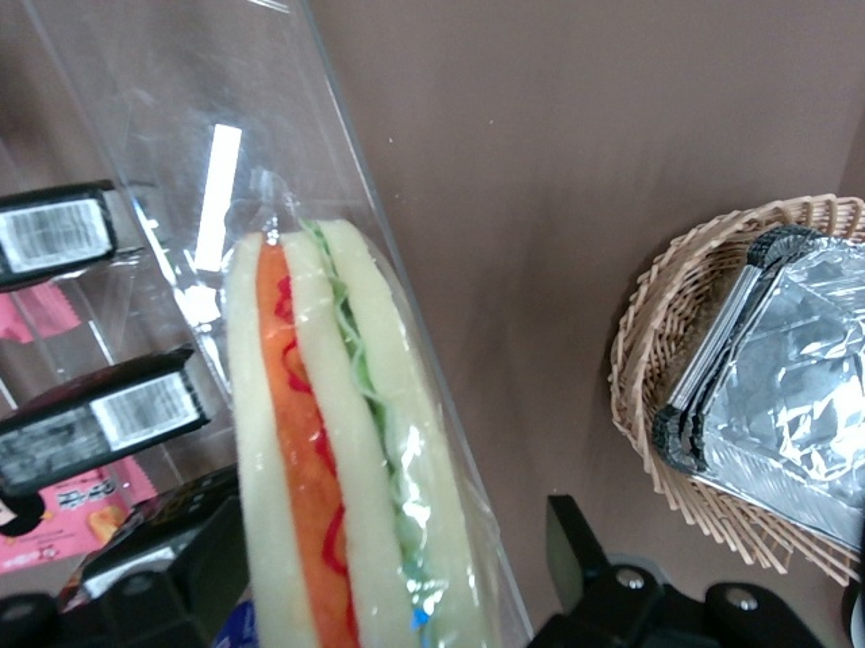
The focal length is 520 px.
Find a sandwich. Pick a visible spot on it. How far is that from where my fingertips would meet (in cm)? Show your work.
Where the fingertips would meet: at (405, 503), depth: about 15.5 cm
Sandwich: at (365, 556), depth: about 11.9 cm
Forward = object depth - fingertip depth = 11.9 - 15.5 = -3.6 cm
Right of the fingertips: about -0.7 cm
Down from the fingertips: about 0.0 cm
Distance = sqrt(forward^2 + right^2 + down^2) = sqrt((-3.6)^2 + (-0.7)^2 + 0.0^2) = 3.7 cm
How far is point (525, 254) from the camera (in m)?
0.34
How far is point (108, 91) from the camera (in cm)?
28.8
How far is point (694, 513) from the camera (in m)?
0.33
